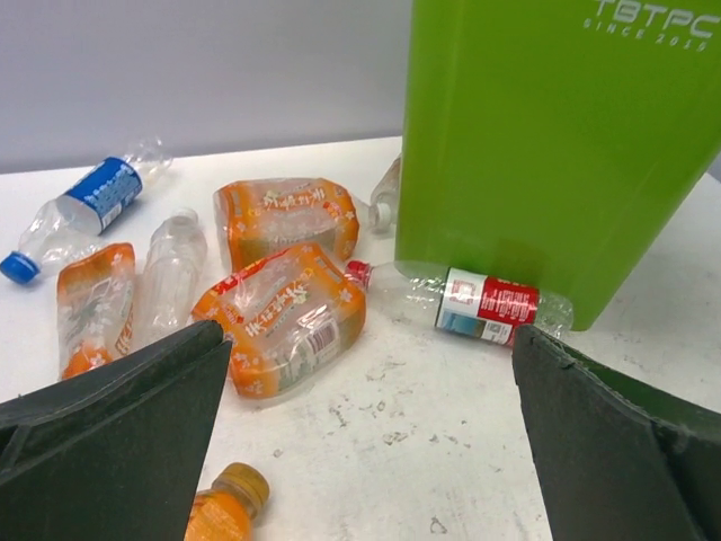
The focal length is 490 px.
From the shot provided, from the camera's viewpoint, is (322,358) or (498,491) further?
(322,358)

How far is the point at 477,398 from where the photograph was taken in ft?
1.489

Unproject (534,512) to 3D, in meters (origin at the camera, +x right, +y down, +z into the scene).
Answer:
(0.142, 0.196, 0.384)

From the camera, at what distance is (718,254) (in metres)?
0.616

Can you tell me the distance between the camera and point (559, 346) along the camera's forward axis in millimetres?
115

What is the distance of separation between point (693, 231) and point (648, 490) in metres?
0.718

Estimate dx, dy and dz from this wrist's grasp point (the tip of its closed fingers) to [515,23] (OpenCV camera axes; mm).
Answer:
(104, -187, 178)

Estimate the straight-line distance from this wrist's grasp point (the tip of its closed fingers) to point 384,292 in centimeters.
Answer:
35.5

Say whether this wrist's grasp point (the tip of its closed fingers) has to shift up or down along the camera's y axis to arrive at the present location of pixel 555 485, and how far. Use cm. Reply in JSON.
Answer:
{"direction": "down", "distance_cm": 3.0}

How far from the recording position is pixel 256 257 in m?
0.506

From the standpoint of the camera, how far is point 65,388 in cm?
9.5

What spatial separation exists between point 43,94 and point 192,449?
2.104 ft

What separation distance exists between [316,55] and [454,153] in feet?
1.089

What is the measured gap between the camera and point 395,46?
0.674 m

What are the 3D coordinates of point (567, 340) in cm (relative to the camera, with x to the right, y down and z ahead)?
(22.0, 7.5, 50.5)

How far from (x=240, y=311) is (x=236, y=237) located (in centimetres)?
8.2

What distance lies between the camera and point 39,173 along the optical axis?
655mm

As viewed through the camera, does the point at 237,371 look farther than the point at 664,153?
Yes

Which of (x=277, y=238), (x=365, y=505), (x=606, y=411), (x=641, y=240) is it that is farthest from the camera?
(x=277, y=238)

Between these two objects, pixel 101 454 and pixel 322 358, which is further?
pixel 322 358

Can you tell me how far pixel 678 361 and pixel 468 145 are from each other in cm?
32.7

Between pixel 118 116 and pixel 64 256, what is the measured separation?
21.3 cm

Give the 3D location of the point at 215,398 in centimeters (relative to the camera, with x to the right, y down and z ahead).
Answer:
(-4.2, 3.7, 14.3)

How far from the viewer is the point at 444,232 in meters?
0.487

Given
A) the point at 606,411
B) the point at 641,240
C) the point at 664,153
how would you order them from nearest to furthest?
the point at 606,411 < the point at 664,153 < the point at 641,240

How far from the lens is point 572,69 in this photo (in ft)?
1.093

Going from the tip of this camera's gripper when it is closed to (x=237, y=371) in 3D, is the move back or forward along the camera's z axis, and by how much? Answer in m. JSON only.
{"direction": "forward", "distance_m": 0.259}
